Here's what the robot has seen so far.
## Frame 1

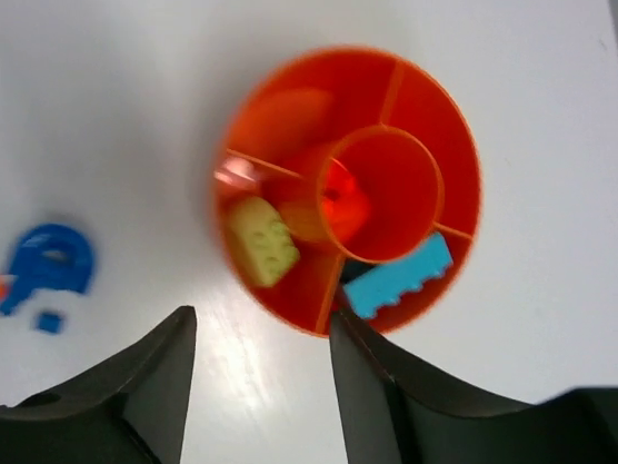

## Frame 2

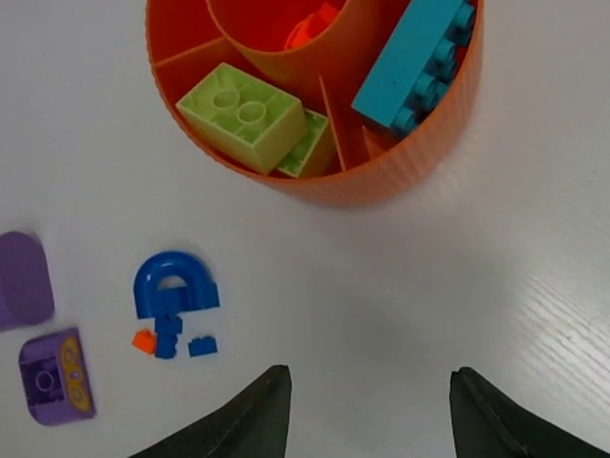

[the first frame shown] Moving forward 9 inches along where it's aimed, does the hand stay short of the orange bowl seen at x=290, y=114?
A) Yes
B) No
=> B) No
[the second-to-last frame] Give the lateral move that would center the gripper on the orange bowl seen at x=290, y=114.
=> right 0.7 inches
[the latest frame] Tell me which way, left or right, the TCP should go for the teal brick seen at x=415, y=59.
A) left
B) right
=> B) right
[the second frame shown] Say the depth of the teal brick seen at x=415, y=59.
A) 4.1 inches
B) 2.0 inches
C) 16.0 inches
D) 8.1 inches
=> D) 8.1 inches
